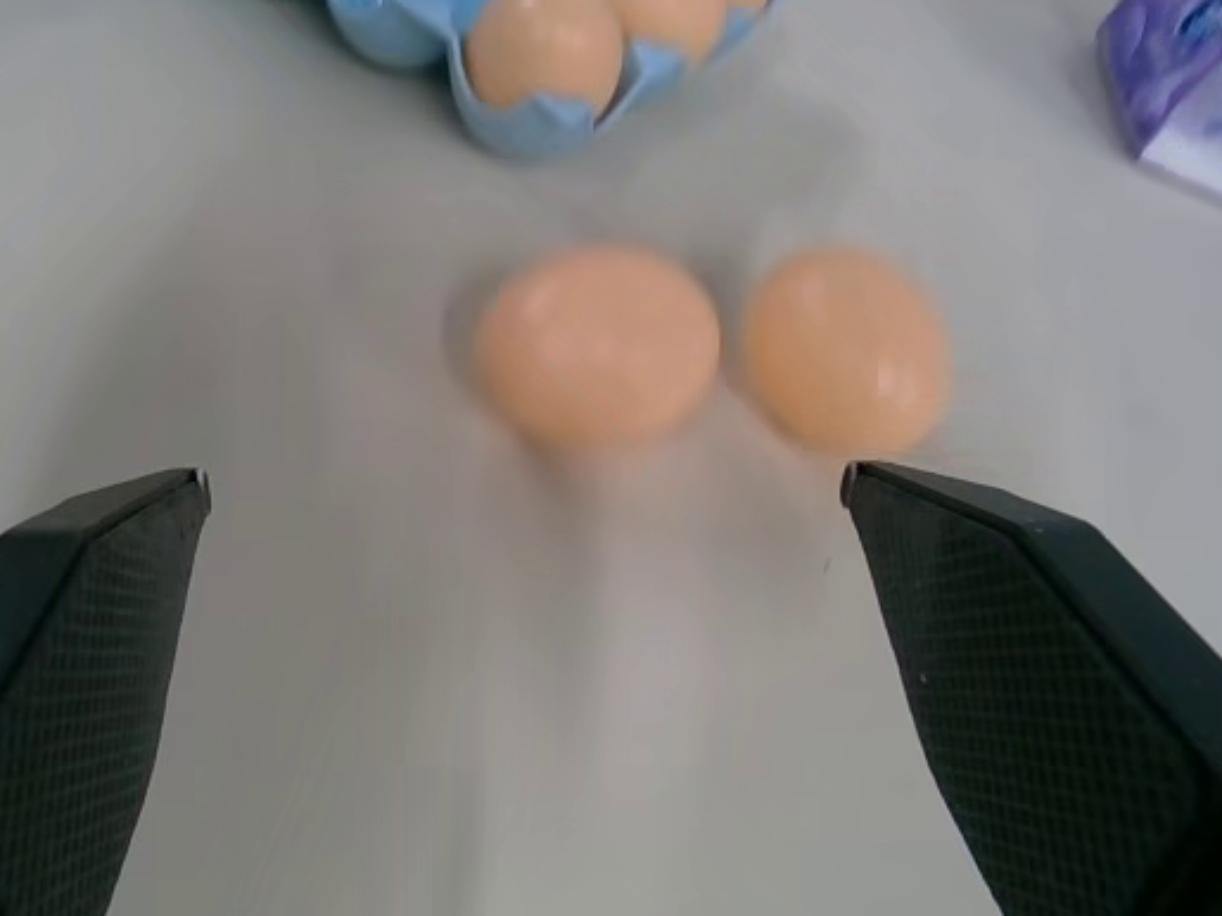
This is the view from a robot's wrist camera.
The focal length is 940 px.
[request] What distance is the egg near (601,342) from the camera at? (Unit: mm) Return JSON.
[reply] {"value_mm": 195}
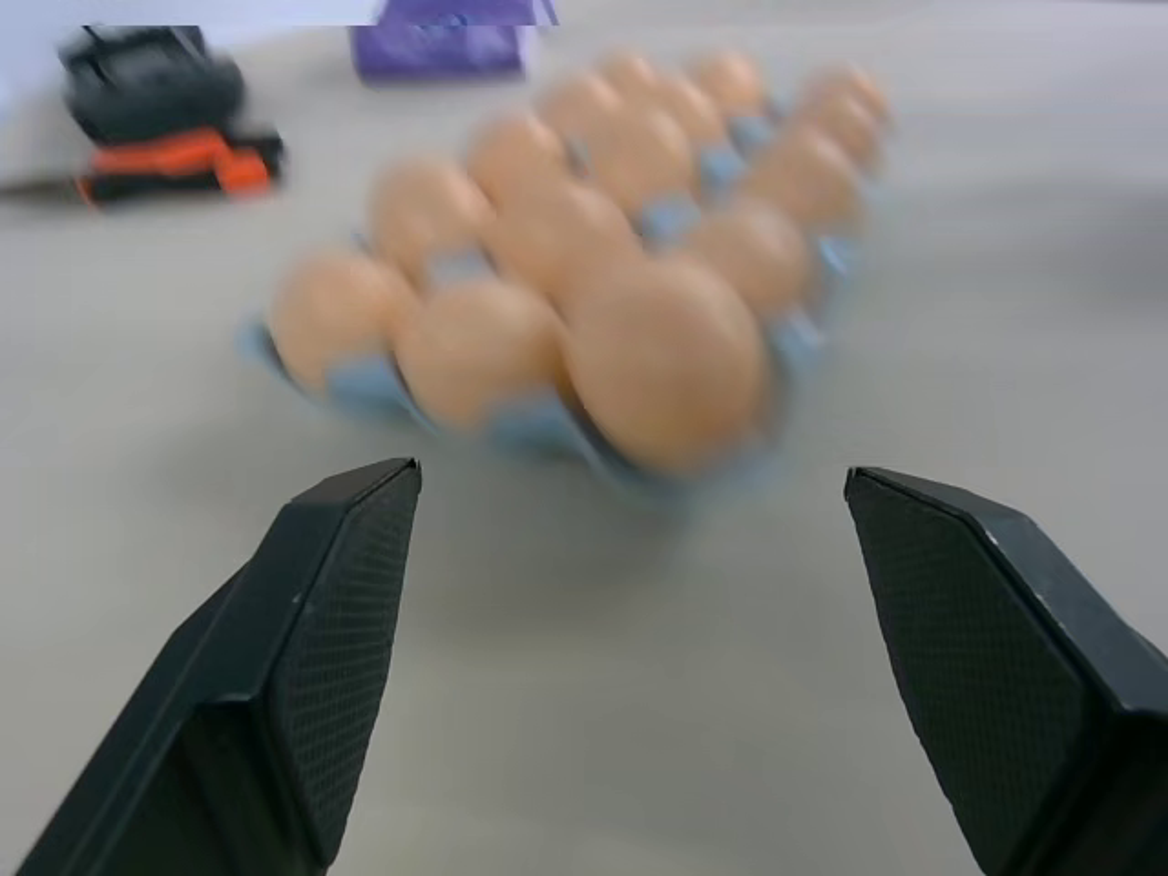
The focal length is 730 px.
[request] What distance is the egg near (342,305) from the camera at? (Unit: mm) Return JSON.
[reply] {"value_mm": 177}
